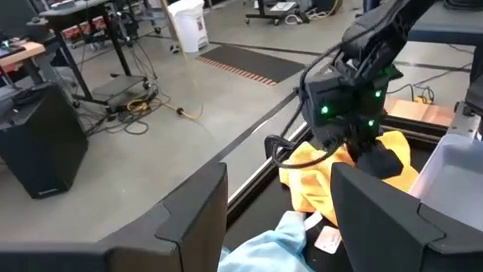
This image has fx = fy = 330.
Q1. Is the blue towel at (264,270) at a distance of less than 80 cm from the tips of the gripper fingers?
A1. yes

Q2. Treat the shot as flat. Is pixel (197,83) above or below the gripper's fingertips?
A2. above

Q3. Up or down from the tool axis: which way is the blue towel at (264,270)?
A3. down

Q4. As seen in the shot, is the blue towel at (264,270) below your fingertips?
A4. yes

